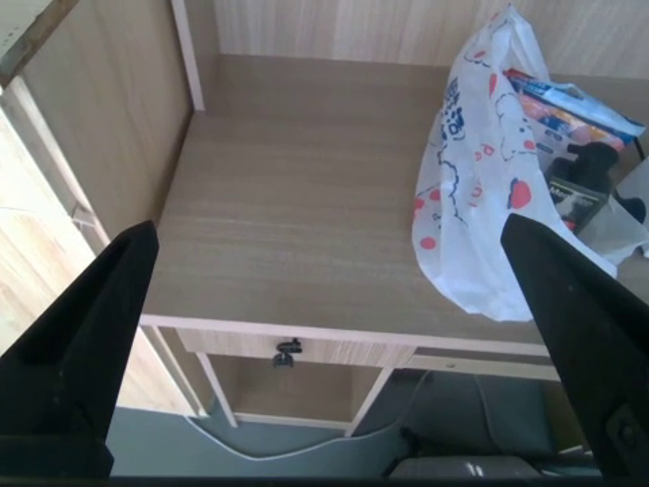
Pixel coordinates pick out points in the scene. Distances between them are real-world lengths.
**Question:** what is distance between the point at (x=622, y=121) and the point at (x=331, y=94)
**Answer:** Around 37.4cm.

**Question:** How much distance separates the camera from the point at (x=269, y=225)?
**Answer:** Around 54.1cm.

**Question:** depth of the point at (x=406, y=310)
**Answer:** Around 49.1cm.

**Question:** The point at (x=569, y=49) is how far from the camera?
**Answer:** Around 73.0cm.

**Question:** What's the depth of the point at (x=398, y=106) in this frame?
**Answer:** Around 69.4cm.

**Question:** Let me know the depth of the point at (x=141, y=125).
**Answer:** Around 49.7cm.

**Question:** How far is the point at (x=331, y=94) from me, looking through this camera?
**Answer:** Around 69.7cm.

